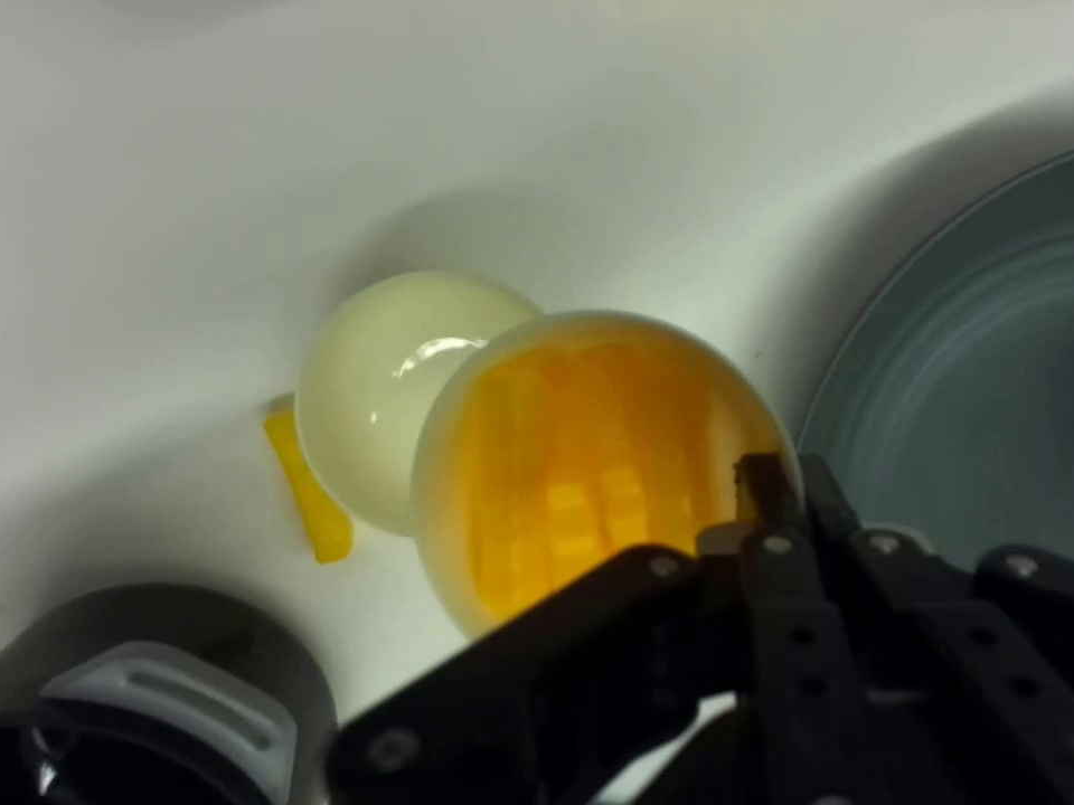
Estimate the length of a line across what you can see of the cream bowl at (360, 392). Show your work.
Real size ≈ 7.5 cm
Opposite edges: (330, 495), (456, 274)
Size in pixels = √((456 − 330)² + (495 − 274)²) = 254 px
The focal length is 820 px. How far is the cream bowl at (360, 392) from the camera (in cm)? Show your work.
Distance from the camera = focal length × real size / size in pixels = 820 × 7.5 / 254 = 24.2 cm
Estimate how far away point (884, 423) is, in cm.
29.3
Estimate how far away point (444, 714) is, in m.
0.091
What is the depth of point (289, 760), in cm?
21.3
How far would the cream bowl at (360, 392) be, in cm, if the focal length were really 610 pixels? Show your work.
Distance from the camera = focal length × real size / size in pixels = 610 × 7.5 / 254 = 18.0 cm
